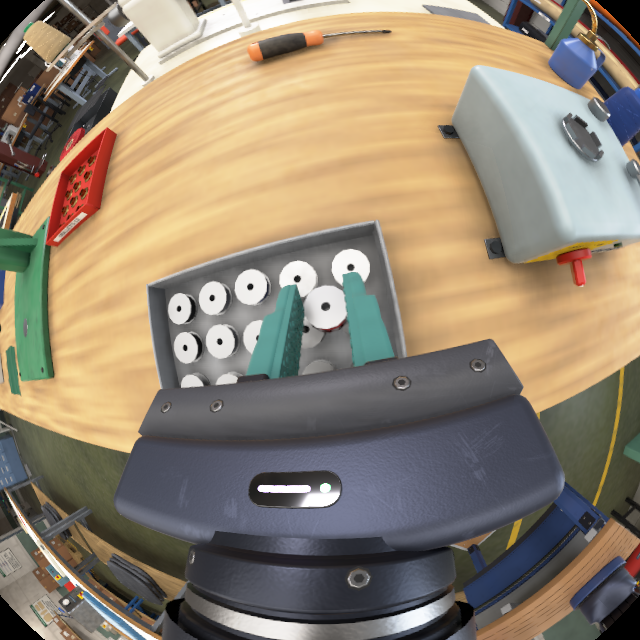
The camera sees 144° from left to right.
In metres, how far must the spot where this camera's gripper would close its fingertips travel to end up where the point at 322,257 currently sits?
0.054

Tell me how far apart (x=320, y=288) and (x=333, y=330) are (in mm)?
27

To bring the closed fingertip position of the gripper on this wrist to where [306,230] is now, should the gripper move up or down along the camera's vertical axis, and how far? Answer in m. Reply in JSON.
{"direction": "up", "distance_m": 0.057}

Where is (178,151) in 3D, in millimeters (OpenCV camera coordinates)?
(-169, -201, 224)

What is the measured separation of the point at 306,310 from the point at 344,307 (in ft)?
0.076

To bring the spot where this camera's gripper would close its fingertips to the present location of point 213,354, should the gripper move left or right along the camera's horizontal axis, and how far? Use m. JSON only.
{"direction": "left", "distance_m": 0.090}

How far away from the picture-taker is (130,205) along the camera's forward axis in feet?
0.766

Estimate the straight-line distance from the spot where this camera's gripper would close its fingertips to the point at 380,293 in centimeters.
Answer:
5.7

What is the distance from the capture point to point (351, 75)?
194 mm

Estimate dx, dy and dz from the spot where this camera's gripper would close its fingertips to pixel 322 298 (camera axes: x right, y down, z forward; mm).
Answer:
(0, 3, 4)

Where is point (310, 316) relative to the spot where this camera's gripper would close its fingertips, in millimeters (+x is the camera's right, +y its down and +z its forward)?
(-7, 14, 2)

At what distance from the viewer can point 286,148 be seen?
0.204 meters

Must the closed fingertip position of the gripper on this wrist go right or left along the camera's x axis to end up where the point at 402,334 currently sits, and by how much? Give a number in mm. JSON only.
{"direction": "right", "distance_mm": 53}

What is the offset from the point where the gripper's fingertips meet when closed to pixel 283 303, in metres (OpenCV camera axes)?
(-0.021, 0.008, -0.021)

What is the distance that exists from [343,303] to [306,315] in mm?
24

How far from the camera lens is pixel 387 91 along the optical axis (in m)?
0.189

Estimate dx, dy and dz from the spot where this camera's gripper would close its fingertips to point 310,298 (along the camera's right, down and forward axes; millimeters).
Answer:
(-8, 3, 5)

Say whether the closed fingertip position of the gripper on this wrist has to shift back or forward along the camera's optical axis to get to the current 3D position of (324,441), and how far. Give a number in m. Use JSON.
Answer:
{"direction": "back", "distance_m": 0.102}

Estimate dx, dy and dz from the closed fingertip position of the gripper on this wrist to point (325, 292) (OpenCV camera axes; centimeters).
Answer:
(0.2, -0.1, 0.5)

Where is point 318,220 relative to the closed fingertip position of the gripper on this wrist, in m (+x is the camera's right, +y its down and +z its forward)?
(-0.003, -0.066, 0.047)
